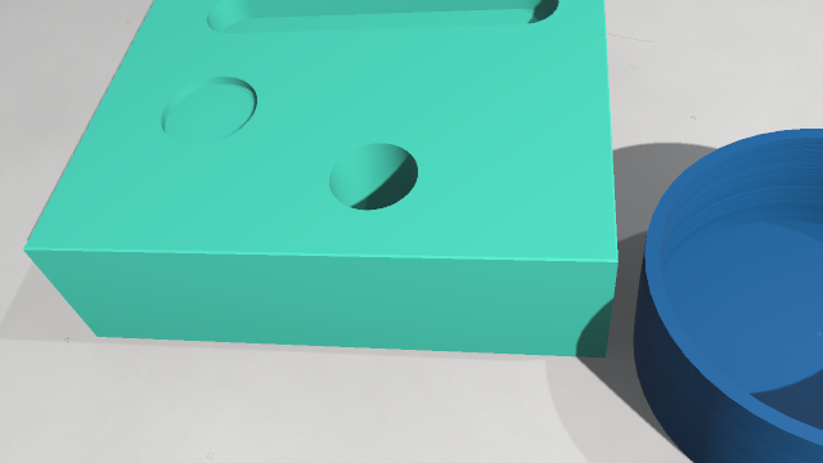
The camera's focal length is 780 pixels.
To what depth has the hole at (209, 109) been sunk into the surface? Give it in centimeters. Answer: 0.3 centimeters
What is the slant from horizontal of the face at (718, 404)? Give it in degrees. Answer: 90°
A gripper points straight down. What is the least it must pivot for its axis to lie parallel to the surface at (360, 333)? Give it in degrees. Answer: 0°
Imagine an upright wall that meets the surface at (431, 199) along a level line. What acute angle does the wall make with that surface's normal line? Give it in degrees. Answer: 0°
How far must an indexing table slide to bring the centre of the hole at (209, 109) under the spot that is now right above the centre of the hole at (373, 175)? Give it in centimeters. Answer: 6.3 centimeters
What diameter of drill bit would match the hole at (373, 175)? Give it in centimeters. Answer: 2.5 centimeters
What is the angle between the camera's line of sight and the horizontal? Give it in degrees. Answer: 51°
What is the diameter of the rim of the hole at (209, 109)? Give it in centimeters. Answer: 3.0 centimeters
